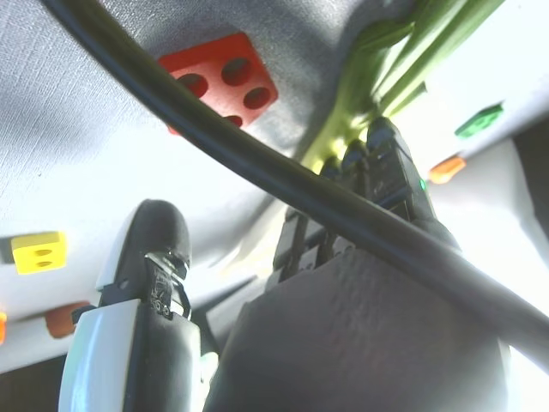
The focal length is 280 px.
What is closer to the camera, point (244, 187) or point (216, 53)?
point (216, 53)

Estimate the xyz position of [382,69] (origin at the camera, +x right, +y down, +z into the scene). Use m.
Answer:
(0.042, -0.066, 0.127)

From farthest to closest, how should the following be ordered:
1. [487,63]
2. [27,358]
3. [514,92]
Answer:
[27,358] > [514,92] > [487,63]

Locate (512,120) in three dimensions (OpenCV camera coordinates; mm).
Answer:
(304, -128, 376)

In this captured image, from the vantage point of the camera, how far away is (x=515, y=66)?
0.219m

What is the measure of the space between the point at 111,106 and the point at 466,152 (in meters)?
0.482

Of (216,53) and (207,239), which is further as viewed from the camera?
(207,239)

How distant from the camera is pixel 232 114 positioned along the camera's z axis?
0.127 metres

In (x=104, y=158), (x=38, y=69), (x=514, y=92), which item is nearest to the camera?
(x=38, y=69)

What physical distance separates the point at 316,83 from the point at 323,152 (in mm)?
53

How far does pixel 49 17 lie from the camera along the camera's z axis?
0.075 m

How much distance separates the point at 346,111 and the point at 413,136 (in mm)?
149

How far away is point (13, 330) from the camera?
30.8 cm

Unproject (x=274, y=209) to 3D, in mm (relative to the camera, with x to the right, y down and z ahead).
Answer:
(-17, -5, 285)

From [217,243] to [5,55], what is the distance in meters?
0.266

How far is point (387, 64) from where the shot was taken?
0.125 m

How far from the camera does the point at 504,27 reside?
0.537 ft

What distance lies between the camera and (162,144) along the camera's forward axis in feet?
0.460

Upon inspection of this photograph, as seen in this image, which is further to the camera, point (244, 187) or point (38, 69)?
point (244, 187)

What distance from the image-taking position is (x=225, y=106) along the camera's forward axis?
121mm

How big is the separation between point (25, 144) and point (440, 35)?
178 mm

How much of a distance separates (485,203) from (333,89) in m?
0.487

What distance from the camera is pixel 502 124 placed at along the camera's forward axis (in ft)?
1.206
